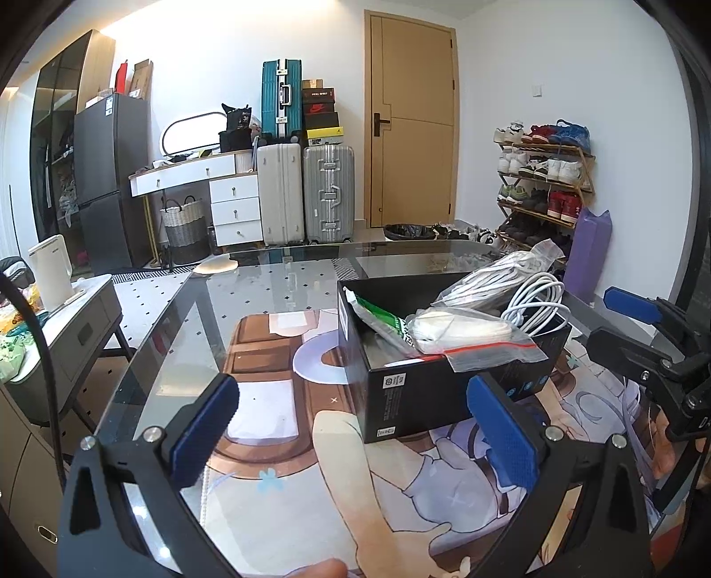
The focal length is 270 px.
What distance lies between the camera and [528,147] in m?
1.23

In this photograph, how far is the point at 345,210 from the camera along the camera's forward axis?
1.84 meters

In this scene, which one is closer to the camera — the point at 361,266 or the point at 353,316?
the point at 353,316

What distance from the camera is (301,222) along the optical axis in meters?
1.83

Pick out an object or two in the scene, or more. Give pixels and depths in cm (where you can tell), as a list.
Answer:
- coiled white cable [538,307]
- shoe rack [542,186]: 131.5 cm
- glass table [276,275]
- white kettle [51,271]
- green packet [382,318]: 18.7 cm
- cartoon-print mat [285,489]: 13.9 cm

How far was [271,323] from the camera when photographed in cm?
31.2

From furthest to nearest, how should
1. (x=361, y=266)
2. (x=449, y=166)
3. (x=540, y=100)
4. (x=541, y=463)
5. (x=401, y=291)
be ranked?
(x=449, y=166) > (x=540, y=100) > (x=361, y=266) > (x=401, y=291) > (x=541, y=463)

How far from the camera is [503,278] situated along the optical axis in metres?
0.19

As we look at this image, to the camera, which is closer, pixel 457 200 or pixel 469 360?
pixel 469 360

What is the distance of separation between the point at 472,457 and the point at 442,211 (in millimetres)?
2697

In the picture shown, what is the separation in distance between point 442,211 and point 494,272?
8.577 ft

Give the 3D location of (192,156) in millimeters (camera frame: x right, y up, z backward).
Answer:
(-1121, 963, -1474)

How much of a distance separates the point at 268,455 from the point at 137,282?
1.98m

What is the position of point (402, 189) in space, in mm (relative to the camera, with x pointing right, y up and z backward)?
(449, 981, -2362)

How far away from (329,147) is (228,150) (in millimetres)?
691

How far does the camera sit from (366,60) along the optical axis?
1699mm

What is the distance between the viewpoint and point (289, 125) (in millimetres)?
1534

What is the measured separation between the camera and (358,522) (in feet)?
0.40
